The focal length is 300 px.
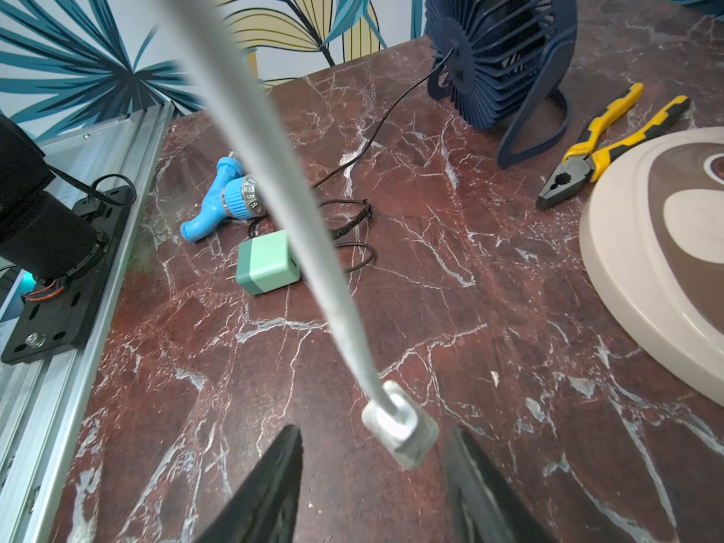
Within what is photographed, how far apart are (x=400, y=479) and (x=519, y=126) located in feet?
0.864

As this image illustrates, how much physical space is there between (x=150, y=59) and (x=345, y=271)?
48.1cm

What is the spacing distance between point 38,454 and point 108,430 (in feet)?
0.170

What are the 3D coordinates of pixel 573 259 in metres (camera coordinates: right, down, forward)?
(0.158, -0.009, 0.222)

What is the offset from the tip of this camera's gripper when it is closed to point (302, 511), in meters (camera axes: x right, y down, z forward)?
(-0.038, 0.079, 0.082)

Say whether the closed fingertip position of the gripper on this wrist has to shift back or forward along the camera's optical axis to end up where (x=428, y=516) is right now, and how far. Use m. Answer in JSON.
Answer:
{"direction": "forward", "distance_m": 0.068}

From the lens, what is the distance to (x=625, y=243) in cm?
19.6

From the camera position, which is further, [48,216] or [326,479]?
[48,216]

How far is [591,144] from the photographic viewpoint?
253 millimetres

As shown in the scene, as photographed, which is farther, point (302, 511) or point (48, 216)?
point (48, 216)

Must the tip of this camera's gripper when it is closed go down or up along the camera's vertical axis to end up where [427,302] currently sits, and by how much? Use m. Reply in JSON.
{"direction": "up", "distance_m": 0.028}

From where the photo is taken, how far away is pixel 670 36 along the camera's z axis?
0.338 m

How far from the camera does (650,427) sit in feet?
0.532

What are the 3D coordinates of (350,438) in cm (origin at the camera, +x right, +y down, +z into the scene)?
(-0.7, 9.7, 19.3)

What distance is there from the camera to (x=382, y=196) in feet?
0.978

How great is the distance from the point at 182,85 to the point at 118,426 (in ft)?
1.607

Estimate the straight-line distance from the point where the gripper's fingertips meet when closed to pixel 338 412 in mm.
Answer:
114

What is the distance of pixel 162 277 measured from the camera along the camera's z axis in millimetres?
303

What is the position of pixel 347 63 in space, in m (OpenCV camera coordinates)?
(-0.021, -0.298, 0.465)

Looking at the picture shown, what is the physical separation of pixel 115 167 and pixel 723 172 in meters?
0.631

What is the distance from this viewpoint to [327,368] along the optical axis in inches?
8.64

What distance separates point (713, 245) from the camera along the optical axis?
17.6 centimetres

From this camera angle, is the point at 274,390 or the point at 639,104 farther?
the point at 639,104

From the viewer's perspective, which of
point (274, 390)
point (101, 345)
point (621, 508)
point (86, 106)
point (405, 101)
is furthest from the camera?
point (86, 106)

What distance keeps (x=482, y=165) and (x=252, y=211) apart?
22.7 centimetres

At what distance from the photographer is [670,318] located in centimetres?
16.8

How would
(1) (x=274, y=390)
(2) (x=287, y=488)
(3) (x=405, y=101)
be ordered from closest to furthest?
1. (2) (x=287, y=488)
2. (1) (x=274, y=390)
3. (3) (x=405, y=101)
